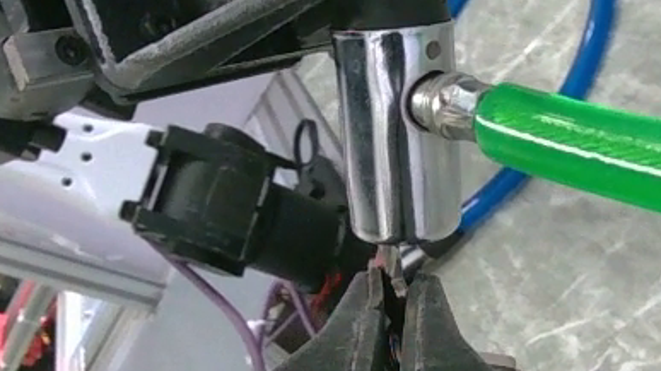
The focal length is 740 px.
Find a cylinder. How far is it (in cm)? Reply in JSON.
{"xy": [403, 176], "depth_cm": 13.3}
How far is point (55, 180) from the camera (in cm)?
43.3
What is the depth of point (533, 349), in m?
0.372
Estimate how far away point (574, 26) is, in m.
0.437
